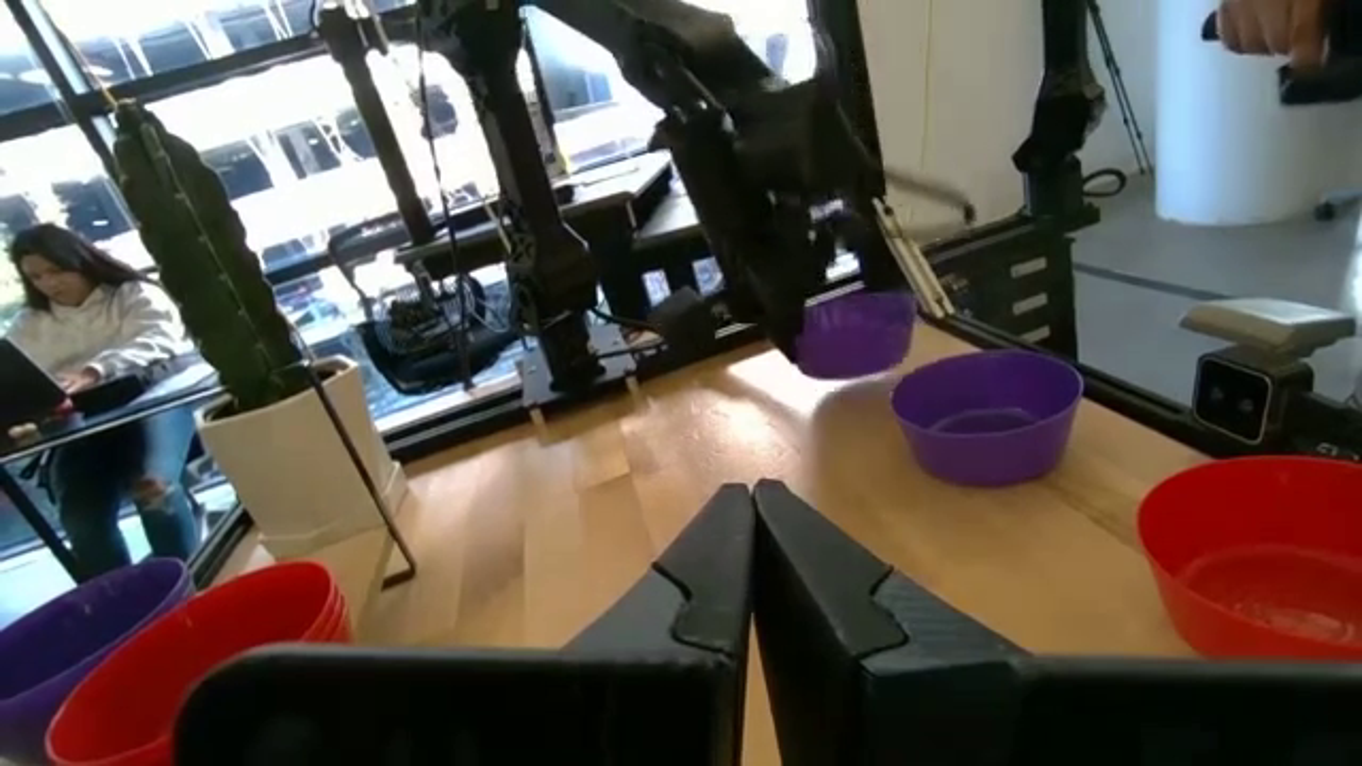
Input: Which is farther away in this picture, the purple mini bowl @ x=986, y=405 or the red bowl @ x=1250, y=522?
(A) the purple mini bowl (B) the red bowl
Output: (A) the purple mini bowl
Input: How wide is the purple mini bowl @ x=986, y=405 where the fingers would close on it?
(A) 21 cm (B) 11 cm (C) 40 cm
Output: (B) 11 cm
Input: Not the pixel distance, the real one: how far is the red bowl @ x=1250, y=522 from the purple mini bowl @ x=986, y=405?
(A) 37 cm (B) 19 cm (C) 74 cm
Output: (B) 19 cm
